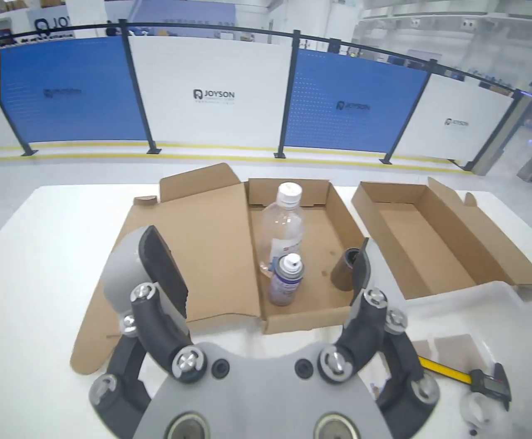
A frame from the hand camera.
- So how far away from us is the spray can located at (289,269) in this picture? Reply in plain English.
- Seen from the camera, the spray can located at (289,269) lies at a depth of 26.8 cm.
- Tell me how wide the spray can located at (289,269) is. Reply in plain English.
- The true width of the spray can located at (289,269) is 4.0 cm.
